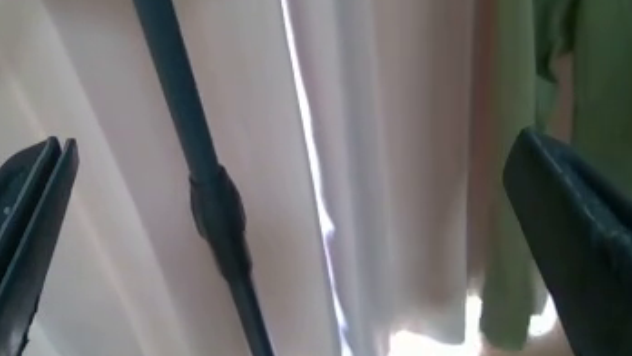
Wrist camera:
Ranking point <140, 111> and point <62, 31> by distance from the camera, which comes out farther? It would be point <140, 111>.
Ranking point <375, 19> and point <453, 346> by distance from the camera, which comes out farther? It would be point <453, 346>.
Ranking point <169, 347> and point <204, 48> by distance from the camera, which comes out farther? It would be point <169, 347>.
